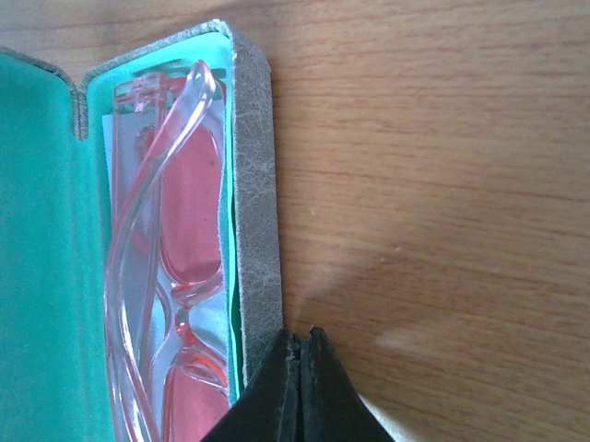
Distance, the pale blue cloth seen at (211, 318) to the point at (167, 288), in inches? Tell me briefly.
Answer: My estimate is 0.7 inches.
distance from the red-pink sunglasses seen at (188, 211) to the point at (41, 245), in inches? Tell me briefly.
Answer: Close to 1.9 inches.
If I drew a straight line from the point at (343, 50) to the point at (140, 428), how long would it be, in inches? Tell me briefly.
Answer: That's roughly 5.3 inches.
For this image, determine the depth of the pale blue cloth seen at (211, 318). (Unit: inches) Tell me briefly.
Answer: It's about 4.1 inches away.
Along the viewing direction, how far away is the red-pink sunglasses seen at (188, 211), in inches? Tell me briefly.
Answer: 4.2 inches.
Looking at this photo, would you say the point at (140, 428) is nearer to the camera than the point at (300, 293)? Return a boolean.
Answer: false
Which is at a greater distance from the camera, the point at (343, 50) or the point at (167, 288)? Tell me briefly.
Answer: the point at (167, 288)
